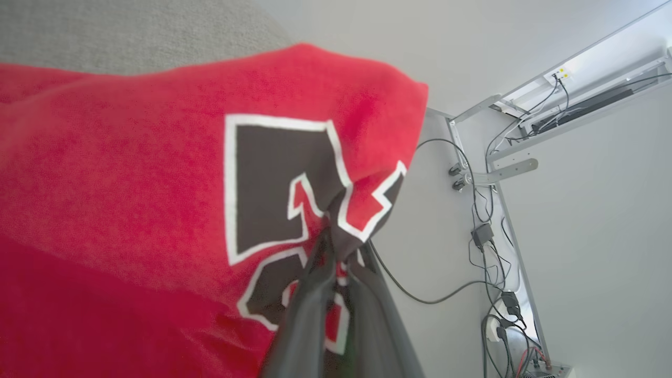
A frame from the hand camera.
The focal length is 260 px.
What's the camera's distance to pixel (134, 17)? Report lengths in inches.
7.4
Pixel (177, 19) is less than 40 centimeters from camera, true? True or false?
true
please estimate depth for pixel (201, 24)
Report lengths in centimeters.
22.8
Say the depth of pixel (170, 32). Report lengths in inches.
8.1
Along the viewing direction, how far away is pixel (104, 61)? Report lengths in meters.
0.163
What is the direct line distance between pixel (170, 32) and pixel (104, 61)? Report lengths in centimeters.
6.4
